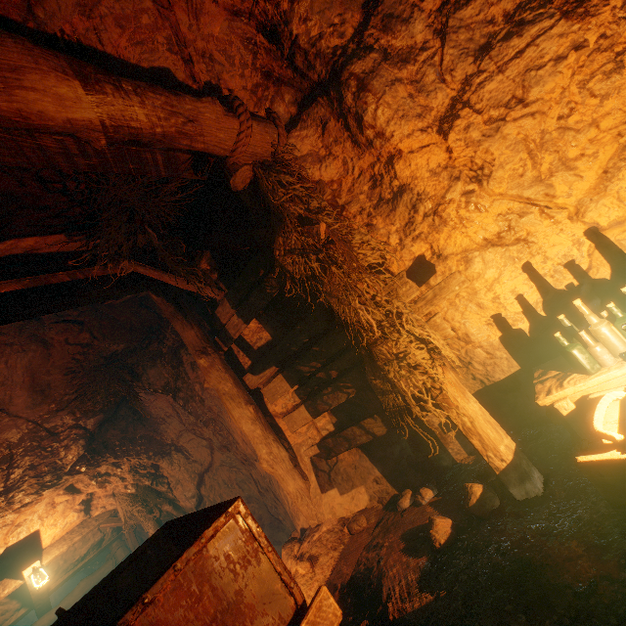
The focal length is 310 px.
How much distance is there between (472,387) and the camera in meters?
3.49

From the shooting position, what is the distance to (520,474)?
2537 mm

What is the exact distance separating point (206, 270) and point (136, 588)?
332cm

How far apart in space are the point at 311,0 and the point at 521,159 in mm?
1961

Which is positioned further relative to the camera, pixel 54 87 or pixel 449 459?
pixel 449 459

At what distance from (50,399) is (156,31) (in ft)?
18.0

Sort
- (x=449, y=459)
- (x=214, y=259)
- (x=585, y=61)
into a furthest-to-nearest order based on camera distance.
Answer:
(x=214, y=259) → (x=449, y=459) → (x=585, y=61)

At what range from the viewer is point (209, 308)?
15.9ft

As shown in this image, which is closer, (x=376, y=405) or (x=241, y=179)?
(x=241, y=179)

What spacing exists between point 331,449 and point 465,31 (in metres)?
4.26

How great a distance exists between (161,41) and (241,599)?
3.59m

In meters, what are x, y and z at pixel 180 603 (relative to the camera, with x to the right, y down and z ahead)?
(-0.63, 1.37, 1.48)

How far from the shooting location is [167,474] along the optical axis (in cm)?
743

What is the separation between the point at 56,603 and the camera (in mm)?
13469

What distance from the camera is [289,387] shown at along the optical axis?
4.11 m

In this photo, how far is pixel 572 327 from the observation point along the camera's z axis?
225 cm

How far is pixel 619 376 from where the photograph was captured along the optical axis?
2.03 metres

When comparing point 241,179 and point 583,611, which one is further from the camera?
point 241,179

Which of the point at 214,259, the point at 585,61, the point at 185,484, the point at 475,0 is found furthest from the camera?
the point at 185,484

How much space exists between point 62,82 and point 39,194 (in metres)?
1.70

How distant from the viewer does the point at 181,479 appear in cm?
738

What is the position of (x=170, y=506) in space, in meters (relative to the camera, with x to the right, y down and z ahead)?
(-3.65, 4.95, 8.02)

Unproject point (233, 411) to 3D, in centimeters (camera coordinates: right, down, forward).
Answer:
(-110, 135, 431)
